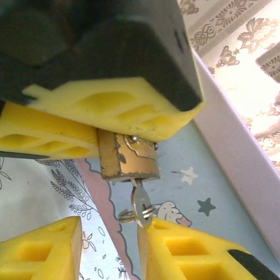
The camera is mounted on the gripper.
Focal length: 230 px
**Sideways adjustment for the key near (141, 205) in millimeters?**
10 mm right

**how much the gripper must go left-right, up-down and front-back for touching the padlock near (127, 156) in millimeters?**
5 mm right / 37 mm up / 8 mm back

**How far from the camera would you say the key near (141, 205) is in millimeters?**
77 mm

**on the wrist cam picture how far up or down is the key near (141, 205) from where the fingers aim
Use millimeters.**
19 mm up

